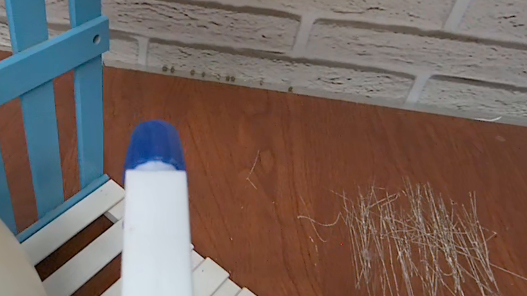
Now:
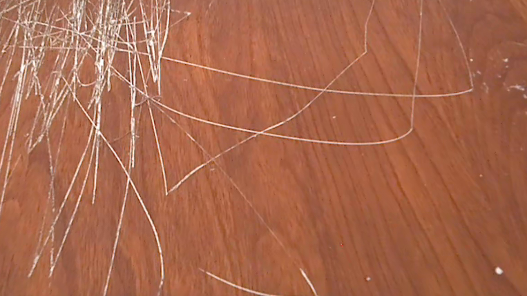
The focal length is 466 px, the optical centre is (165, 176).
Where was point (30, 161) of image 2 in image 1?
out of view
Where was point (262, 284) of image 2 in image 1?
out of view
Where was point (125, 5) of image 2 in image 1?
[449, 217]
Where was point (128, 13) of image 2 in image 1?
[453, 224]
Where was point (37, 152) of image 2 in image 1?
out of view
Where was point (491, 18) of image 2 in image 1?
out of view
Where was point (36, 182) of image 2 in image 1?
out of view
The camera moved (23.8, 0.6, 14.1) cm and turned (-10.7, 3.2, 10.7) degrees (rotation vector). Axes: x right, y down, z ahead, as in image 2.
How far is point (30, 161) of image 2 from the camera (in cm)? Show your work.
Match in image 1: out of view, so can't triangulate
Depth by eye ≈ 20.5 cm
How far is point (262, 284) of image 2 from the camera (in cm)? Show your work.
Match in image 1: out of view, so can't triangulate
Depth by eye ≈ 17.3 cm
